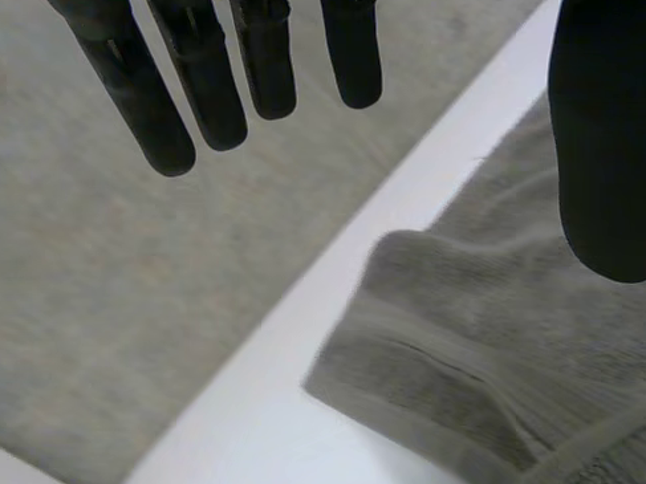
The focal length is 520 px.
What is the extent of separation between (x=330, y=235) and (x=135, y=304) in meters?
0.259

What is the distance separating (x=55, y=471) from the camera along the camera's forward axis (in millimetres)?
639

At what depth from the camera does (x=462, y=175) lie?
1.756ft

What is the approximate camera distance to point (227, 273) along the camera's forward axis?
2.194ft

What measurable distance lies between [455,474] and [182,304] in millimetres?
455

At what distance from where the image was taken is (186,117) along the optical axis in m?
0.627

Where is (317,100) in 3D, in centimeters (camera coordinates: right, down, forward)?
(-0.6, -18.3, 67.1)

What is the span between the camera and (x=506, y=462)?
26.3cm

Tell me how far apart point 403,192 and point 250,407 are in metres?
0.301

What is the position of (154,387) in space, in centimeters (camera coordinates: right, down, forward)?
(-21.1, 18.3, 66.2)

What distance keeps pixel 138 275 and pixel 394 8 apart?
1.556 ft

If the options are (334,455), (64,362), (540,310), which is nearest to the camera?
(540,310)

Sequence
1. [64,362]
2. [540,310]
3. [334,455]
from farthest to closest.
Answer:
1. [64,362]
2. [334,455]
3. [540,310]

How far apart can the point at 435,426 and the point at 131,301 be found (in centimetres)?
44.3

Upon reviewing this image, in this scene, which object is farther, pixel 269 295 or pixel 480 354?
pixel 269 295

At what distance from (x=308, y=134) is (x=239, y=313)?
0.814ft

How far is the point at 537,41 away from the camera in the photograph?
2.105ft

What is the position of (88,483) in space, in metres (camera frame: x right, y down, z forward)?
(-0.289, 0.298, 0.652)

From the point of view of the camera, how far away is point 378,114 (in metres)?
0.699

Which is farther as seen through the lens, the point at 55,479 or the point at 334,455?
the point at 55,479

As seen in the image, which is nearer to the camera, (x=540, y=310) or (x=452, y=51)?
(x=540, y=310)

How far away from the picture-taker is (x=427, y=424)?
1.053 ft

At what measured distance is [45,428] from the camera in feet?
2.073
